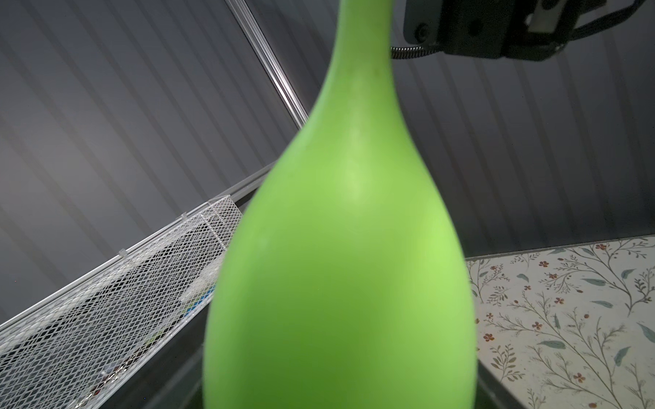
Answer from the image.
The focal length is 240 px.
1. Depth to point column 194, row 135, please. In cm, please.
Approximately 52.3 cm
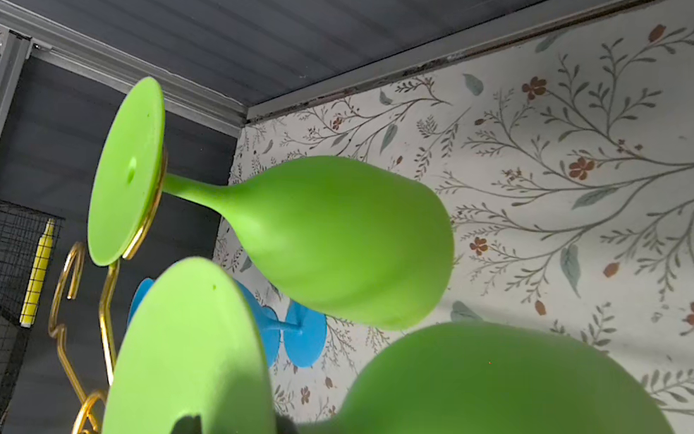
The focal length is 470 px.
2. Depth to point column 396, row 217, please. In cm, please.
Approximately 23.1 cm
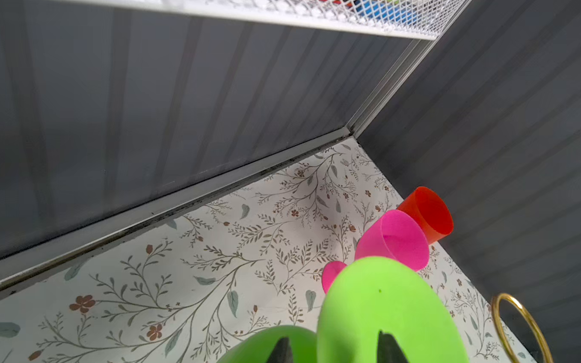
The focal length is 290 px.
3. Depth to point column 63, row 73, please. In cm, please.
Approximately 23.6 cm
